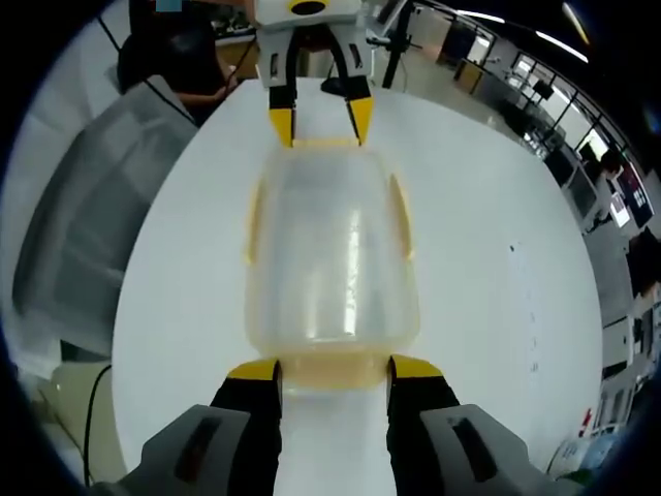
| the spot at pixel 347,343 vs the spot at pixel 410,84 nearer | the spot at pixel 347,343 |
| the spot at pixel 336,110 vs the spot at pixel 390,363 nearer | the spot at pixel 390,363 |
| the spot at pixel 338,435 vs the spot at pixel 226,242 nearer | the spot at pixel 338,435 |
| the spot at pixel 358,267 z distance from camera | 21 cm |
| d(the spot at pixel 358,267, the spot at pixel 390,363) | 12 cm |
